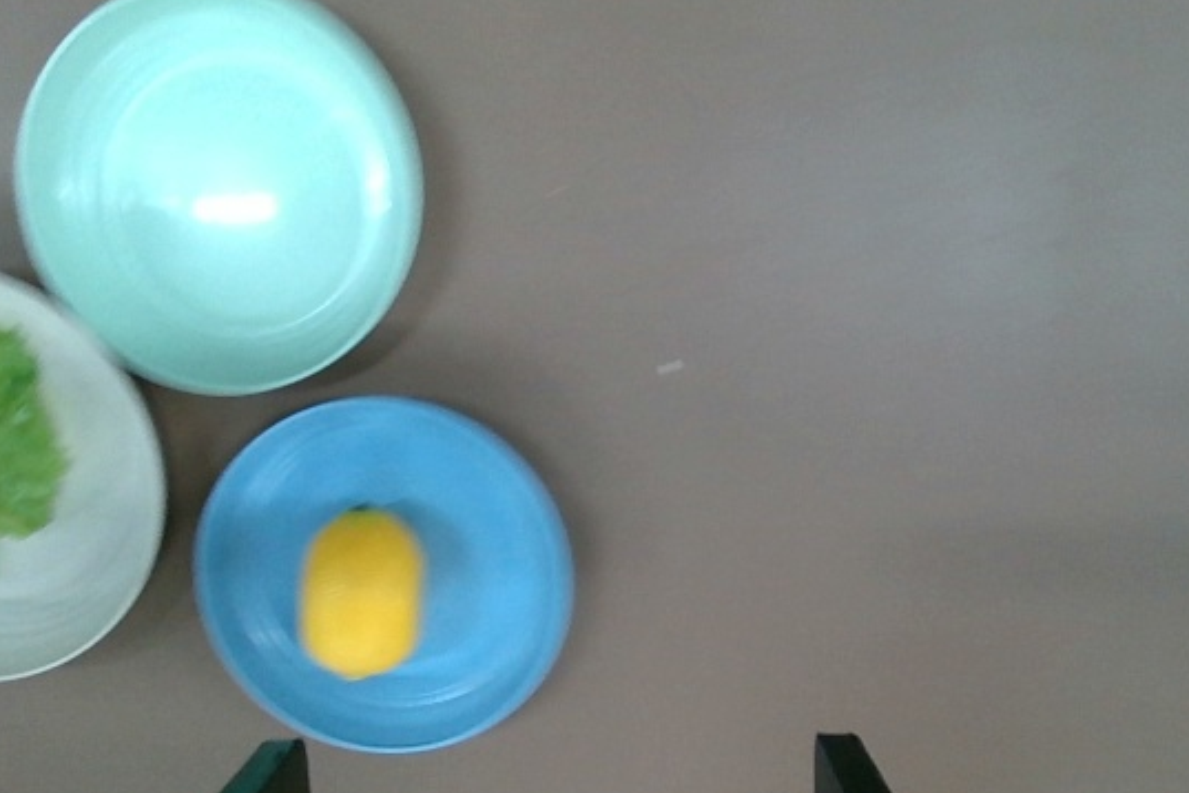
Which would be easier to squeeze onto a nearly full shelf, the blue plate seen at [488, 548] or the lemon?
the lemon
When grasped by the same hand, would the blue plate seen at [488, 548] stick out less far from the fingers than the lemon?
no
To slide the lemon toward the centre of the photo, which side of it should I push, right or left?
left
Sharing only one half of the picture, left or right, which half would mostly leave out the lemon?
right
